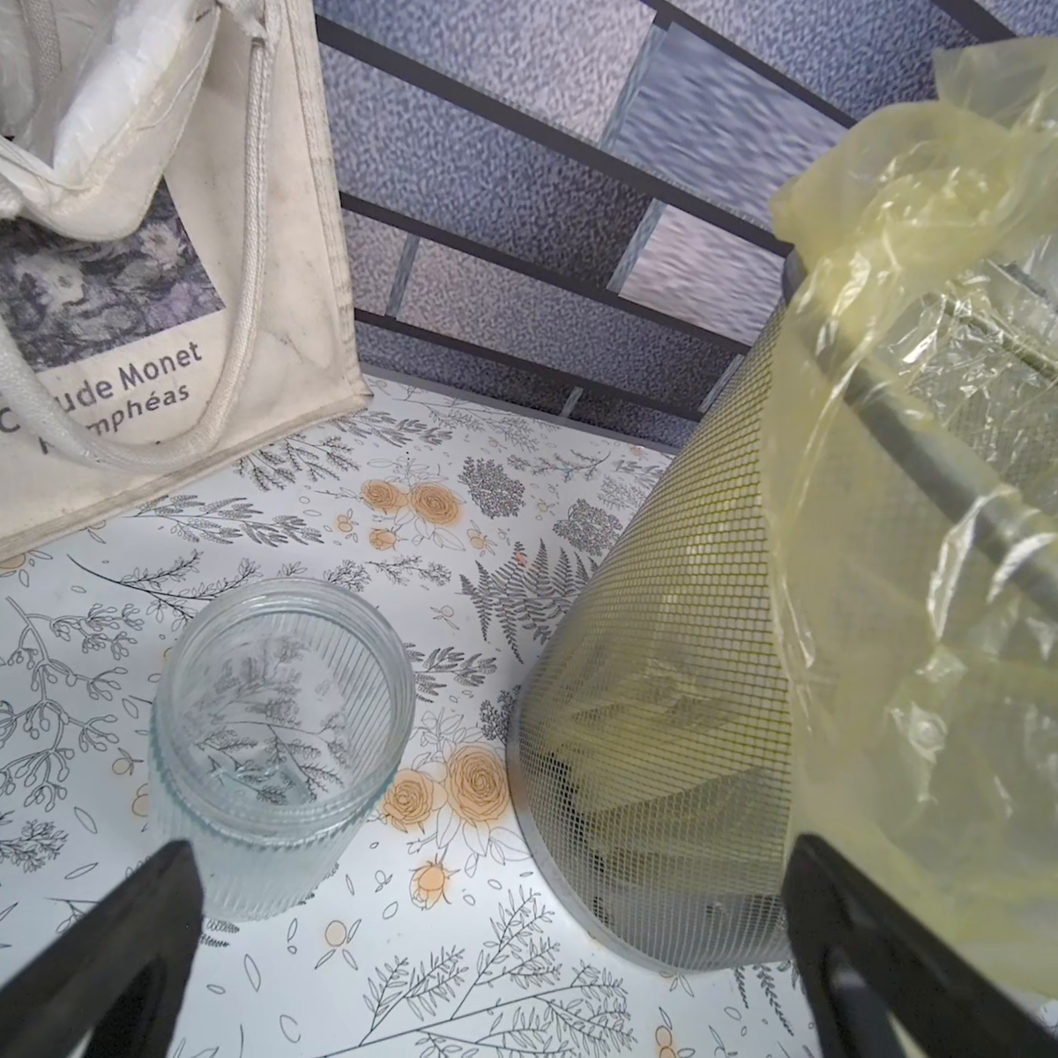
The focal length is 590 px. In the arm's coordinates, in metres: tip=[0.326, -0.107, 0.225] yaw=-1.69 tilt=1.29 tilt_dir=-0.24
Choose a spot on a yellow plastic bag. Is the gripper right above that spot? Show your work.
Yellow plastic bag: at (1049, 637)
Going straight down, the gripper lands at: (279, 1045)
Error right in the image ≈ 0.101 m
Error up in the image ≈ 0.036 m
Image right, in the arm's axes = (cos(yaw), sin(yaw)) = (cos(-1.69), sin(-1.69)) = (-0.119, -0.993)
Image up, in the arm's axes = (-sin(yaw), cos(yaw)) = (0.993, -0.119)
Move = error right · image right + error up · image up = 0.101 · (-0.119, -0.993) + 0.036 · (0.993, -0.119) = (0.024, -0.105) m
Goal = tip + move = (0.326, -0.107) + (0.024, -0.105) = (0.350, -0.212) m
Distance to move = √(0.024² + (-0.105)²) = 0.108 m
Lined up (within 0.02 m)? 0.108 ≥ 0.02, so no
